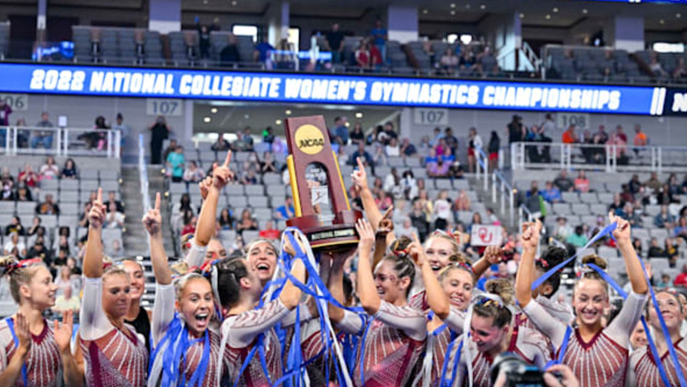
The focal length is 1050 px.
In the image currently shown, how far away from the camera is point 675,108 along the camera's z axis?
2636 centimetres

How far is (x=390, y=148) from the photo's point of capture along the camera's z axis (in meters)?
23.0

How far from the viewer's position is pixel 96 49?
24796 millimetres

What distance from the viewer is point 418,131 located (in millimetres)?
27396

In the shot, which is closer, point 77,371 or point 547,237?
point 77,371

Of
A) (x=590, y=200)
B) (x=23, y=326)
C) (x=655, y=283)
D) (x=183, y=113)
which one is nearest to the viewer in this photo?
(x=23, y=326)

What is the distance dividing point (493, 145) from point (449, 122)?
11.5 ft

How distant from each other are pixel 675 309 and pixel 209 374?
9.02ft

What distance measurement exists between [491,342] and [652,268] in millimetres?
13690

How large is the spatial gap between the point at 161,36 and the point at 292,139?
21.8m

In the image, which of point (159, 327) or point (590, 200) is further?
point (590, 200)

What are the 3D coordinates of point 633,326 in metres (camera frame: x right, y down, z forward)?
(1.55, 0.71, 5.66)

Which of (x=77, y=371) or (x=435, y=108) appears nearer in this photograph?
(x=77, y=371)

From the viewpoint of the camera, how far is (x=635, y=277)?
5489 mm

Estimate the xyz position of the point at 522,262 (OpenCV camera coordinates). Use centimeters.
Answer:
(94, 36, 554)

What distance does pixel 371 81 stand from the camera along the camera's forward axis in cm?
2556

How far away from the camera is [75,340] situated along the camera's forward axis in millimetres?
5936

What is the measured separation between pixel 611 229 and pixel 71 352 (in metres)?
3.09

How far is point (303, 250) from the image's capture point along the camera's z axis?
5.09 m

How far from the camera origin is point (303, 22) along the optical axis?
31.4 metres

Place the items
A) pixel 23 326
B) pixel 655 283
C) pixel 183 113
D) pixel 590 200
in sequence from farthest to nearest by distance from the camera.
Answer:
pixel 183 113 → pixel 590 200 → pixel 655 283 → pixel 23 326

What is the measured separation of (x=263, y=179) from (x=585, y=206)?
6358 mm

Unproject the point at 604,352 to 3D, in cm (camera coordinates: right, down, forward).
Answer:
(140, 85, 568)
